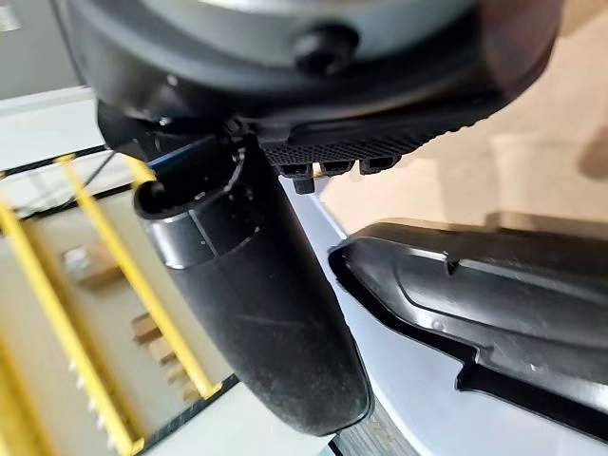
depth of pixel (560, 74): 12.8 cm
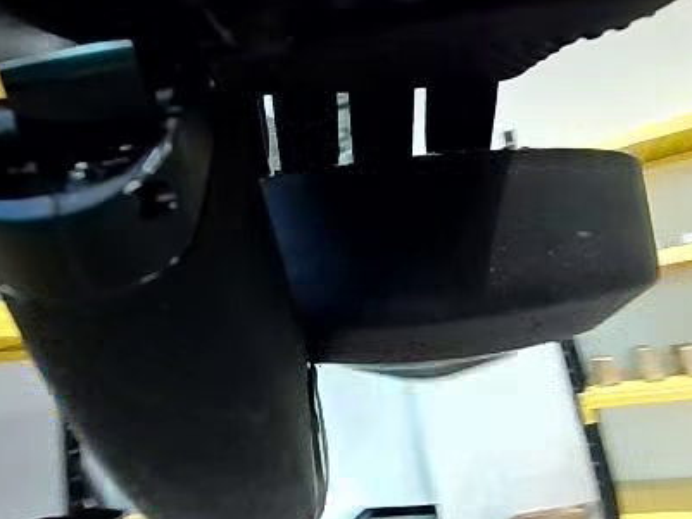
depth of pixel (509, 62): 6.9 cm
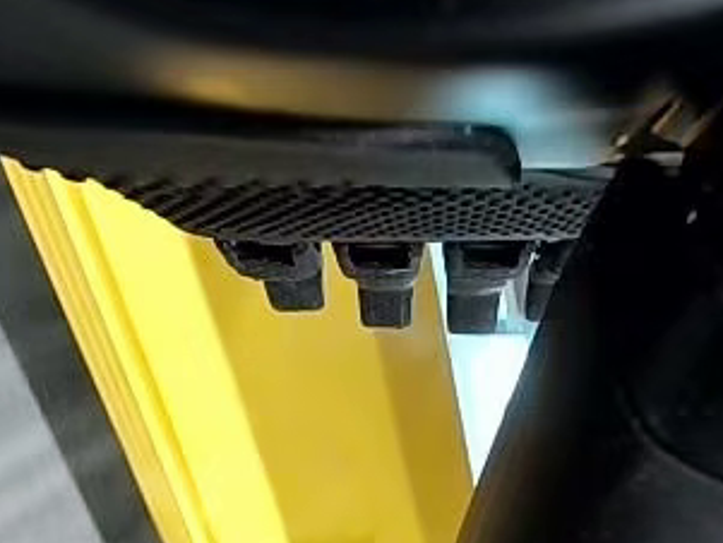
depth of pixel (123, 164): 7.0 cm
